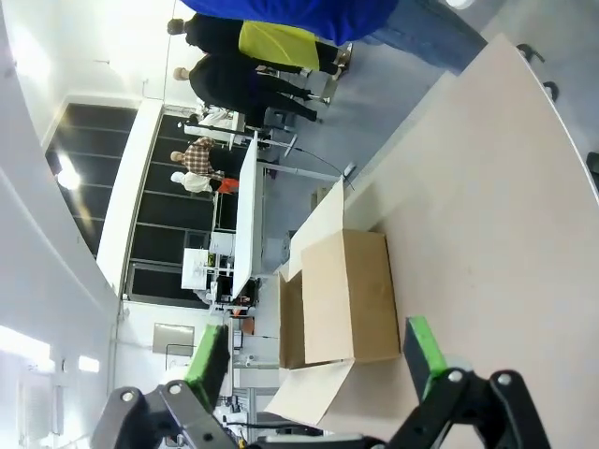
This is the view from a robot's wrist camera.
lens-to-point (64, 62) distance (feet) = 13
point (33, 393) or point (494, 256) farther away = point (33, 393)
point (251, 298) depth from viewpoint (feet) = 17
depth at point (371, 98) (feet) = 9
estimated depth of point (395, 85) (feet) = 8
